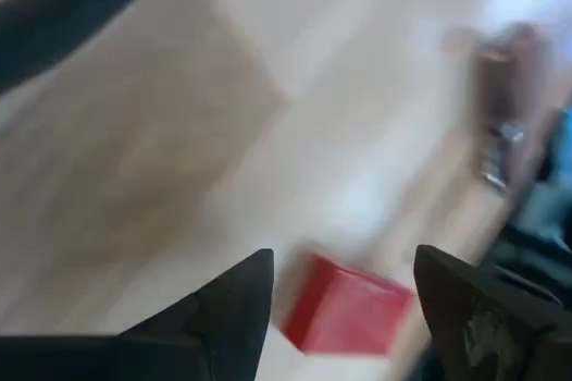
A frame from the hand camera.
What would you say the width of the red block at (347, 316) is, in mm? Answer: 34
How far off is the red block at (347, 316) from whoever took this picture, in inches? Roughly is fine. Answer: 5
